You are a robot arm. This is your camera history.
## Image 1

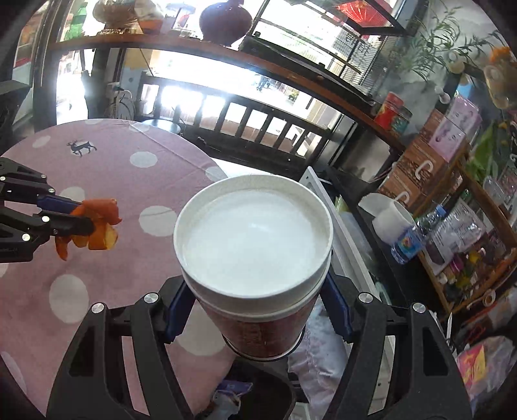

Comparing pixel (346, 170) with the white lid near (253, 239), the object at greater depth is pixel (346, 170).
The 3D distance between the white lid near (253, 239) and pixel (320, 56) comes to 42 inches.
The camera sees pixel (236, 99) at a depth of 40 inches.
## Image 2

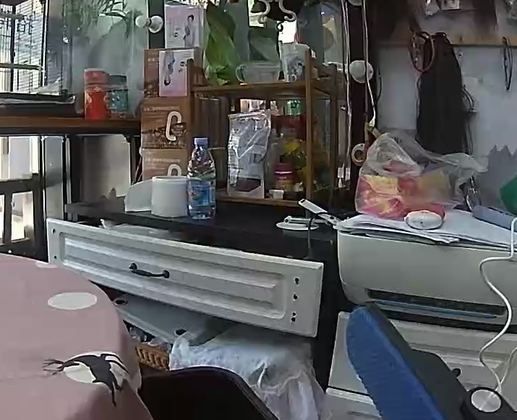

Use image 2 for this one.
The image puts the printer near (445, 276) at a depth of 29 inches.
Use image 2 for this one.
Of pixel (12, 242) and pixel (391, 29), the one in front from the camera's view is pixel (391, 29).
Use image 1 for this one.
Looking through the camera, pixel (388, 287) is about 15 inches away.
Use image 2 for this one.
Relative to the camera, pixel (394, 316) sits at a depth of 32 inches.
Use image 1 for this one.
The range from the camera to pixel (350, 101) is 25 inches.
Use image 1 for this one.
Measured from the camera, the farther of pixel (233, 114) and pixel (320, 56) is pixel (233, 114).
